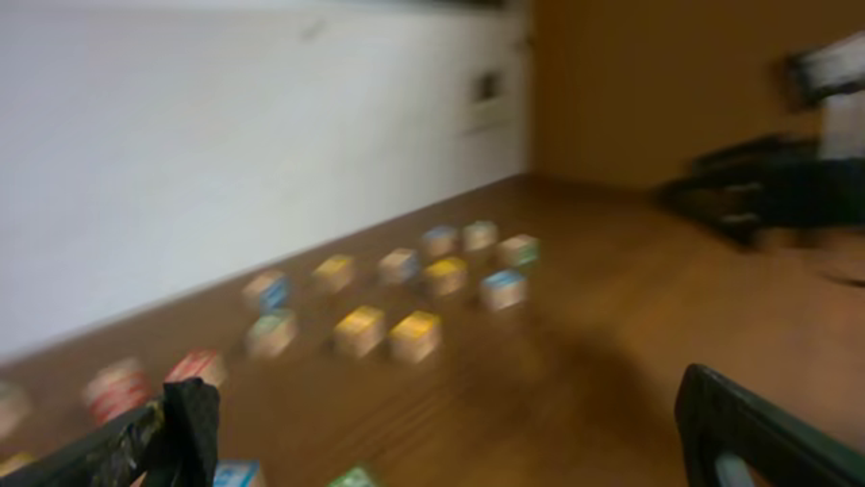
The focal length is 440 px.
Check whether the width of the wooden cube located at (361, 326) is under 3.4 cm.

No.

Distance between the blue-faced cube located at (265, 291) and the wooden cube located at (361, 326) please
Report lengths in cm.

16.7 cm.

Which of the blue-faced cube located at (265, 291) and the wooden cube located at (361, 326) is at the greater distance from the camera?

The blue-faced cube.

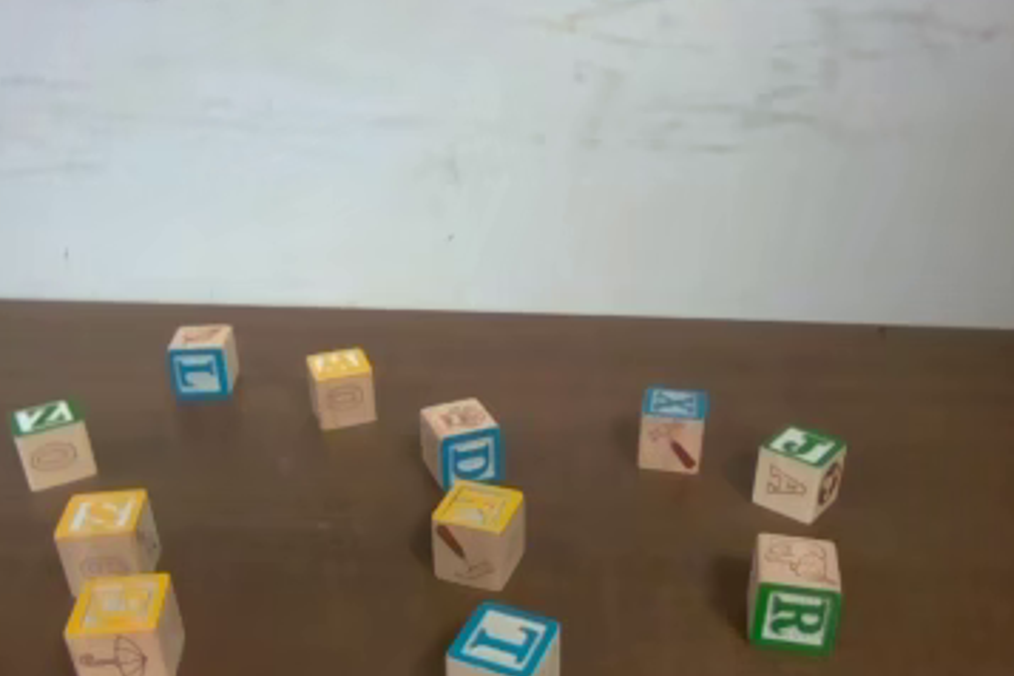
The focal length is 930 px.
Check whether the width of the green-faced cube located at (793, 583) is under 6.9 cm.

Yes.

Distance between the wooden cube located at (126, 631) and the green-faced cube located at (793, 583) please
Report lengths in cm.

23.7 cm.

